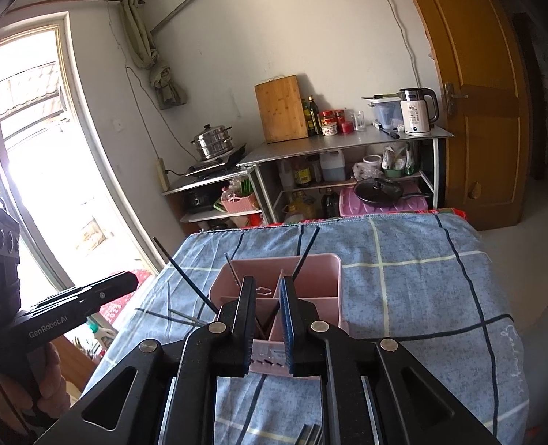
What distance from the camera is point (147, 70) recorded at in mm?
1243

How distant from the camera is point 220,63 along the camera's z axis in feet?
4.342

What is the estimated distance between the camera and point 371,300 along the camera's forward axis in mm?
322

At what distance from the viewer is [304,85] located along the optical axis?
1304mm

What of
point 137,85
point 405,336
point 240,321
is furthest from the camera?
point 137,85

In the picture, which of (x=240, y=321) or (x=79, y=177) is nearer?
(x=240, y=321)

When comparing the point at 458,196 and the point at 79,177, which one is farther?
the point at 79,177

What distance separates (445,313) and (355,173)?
1268 millimetres

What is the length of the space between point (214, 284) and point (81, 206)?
3497 mm

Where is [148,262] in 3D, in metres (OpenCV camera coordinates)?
(-0.923, 0.292, 1.462)

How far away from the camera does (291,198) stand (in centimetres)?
165.5

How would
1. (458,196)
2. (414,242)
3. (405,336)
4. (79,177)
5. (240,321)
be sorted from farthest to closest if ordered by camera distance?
(79,177) > (458,196) > (414,242) > (405,336) > (240,321)

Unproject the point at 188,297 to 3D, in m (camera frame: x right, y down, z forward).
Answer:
(-0.187, 0.164, 0.448)

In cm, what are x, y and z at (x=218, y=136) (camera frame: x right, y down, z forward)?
(-35.1, -55.9, 135.1)

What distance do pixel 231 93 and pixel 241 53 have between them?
324 mm

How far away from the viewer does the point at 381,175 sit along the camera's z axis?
134.3cm

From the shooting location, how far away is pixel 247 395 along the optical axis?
241 mm

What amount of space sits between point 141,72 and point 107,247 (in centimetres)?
286.5

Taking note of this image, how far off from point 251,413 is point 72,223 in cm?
390.6

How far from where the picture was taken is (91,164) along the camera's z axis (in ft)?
3.509

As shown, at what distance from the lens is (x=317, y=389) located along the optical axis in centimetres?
22.8

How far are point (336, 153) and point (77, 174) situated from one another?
9.660 feet

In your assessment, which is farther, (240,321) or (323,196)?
(323,196)
